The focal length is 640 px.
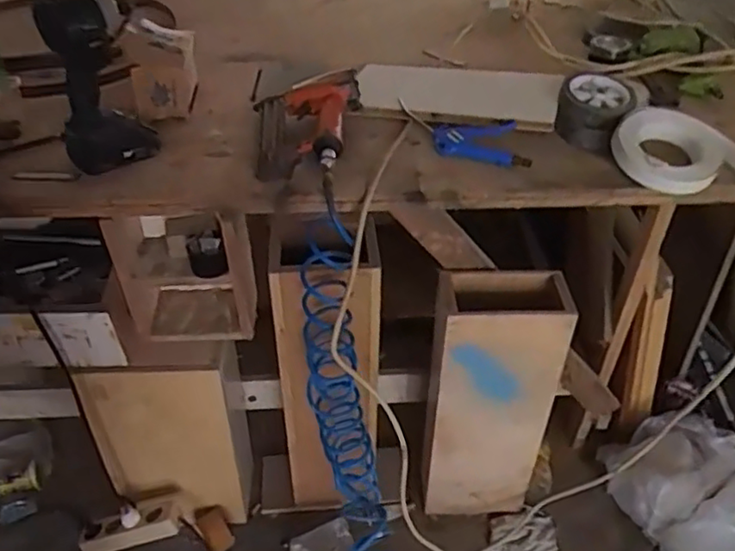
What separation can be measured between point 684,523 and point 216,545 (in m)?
0.950

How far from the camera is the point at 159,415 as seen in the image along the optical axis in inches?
47.08

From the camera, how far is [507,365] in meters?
1.127

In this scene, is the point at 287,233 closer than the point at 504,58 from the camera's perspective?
Yes

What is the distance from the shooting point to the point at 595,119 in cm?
100.5

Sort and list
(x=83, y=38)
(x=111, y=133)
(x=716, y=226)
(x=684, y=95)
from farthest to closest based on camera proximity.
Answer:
1. (x=716, y=226)
2. (x=684, y=95)
3. (x=111, y=133)
4. (x=83, y=38)

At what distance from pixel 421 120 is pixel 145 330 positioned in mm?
580

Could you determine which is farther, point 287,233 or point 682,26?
point 682,26

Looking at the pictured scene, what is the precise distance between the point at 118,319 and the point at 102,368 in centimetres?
10.5

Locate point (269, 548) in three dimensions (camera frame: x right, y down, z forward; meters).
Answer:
(-0.206, 0.574, 1.352)

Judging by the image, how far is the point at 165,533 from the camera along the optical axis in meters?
1.237

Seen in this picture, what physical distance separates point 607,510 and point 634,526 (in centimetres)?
6.2

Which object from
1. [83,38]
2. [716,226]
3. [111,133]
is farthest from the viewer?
[716,226]

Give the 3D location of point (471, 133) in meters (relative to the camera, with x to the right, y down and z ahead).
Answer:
(0.162, -0.220, 1.002)

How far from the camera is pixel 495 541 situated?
53.98 inches

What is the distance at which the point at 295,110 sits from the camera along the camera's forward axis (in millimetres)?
1052

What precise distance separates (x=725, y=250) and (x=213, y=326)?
1.158 metres

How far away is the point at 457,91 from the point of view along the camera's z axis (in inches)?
45.58

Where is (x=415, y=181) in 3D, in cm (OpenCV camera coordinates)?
(7.1, -13.9, 94.7)

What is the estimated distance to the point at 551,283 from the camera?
112.4cm

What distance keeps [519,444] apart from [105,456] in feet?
2.685

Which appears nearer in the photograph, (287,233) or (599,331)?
(287,233)

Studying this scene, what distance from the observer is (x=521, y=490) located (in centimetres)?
140.3
